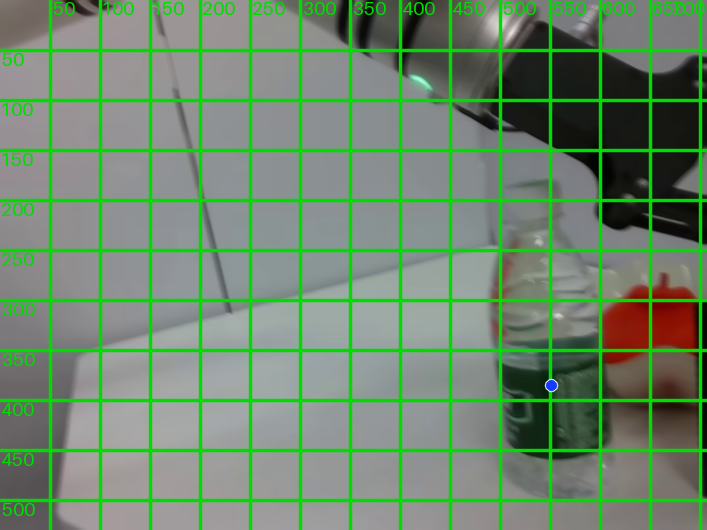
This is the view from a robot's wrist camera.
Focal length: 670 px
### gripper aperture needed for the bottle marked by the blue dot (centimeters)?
5.9

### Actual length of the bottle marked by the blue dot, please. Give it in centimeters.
18.1

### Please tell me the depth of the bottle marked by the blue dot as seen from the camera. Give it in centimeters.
36.9

